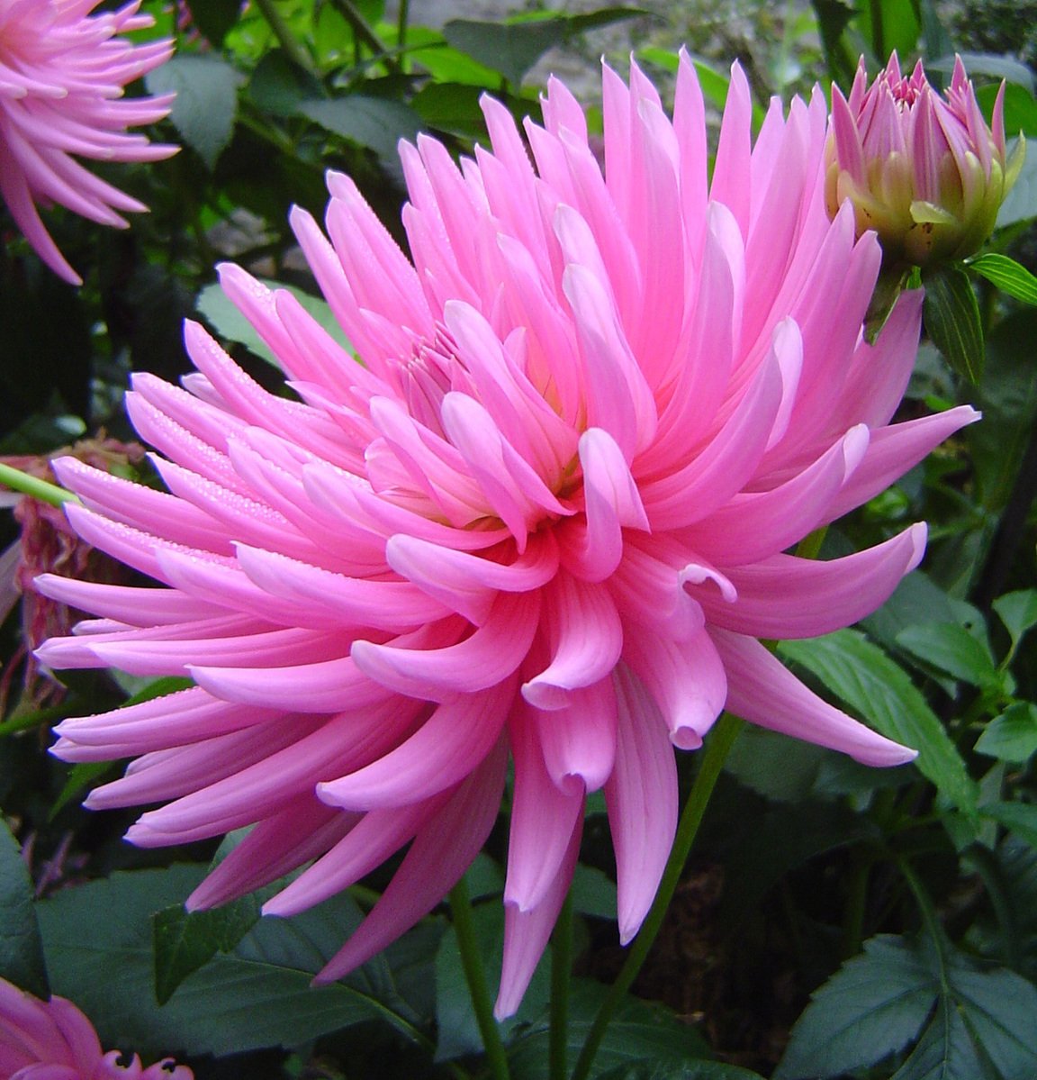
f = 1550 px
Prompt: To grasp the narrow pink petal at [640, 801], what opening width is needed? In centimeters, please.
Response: 1.1 cm

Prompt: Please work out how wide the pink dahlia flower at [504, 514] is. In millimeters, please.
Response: 156 mm

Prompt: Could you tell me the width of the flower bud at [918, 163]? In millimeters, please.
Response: 35 mm

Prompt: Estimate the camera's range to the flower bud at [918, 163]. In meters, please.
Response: 0.263 m

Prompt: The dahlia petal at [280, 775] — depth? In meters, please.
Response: 0.252 m

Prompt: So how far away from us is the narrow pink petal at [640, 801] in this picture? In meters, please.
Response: 0.248 m

